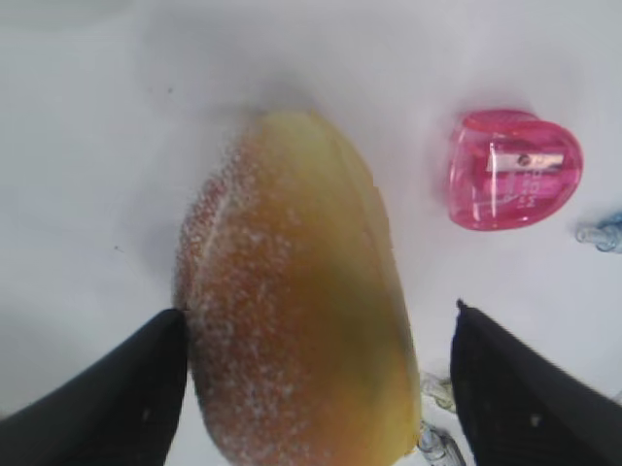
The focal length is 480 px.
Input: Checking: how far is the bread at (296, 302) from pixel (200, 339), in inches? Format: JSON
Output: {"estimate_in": 0.9}
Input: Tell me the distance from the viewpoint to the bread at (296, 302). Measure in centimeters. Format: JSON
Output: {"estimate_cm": 9.9}
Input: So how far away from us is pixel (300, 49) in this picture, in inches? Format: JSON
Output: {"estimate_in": 5.2}
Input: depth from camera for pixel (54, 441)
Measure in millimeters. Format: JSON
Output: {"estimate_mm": 66}
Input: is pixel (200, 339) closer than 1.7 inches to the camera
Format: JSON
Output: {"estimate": false}
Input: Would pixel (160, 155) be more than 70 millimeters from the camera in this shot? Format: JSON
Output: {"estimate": true}
